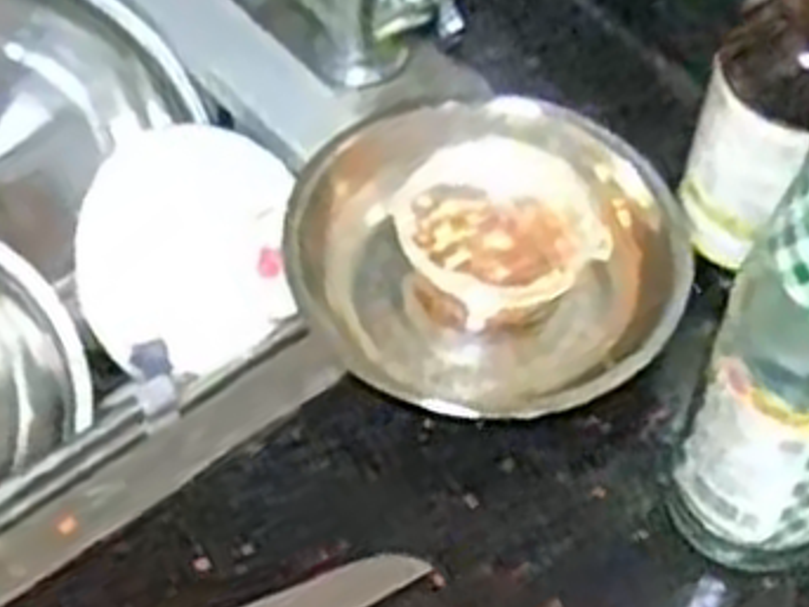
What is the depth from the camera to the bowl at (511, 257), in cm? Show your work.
Opposite edges: (283, 257), (692, 257)
Physical size across the view: about 15.4 cm
Size in the image = 692 - 283 = 409 px
Focal length: about 1630 px
Depth = focal length * physical size / size in the image = 1630 * 15.4 / 409 = 61.4 cm
